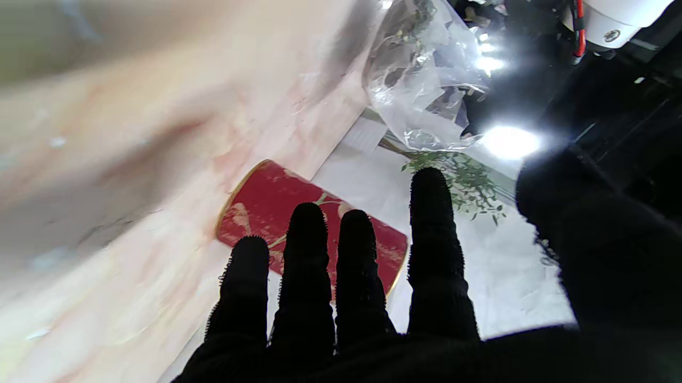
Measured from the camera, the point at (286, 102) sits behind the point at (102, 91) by 19 cm.
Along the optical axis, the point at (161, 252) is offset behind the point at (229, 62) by 4 cm.
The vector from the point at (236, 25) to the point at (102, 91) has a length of 8 cm.
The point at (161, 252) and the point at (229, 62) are 14 cm apart.
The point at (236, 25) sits 16 cm from the camera.
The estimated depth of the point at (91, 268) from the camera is 15 cm.
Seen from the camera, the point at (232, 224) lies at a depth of 28 cm.
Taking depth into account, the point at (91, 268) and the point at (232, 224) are 13 cm apart.
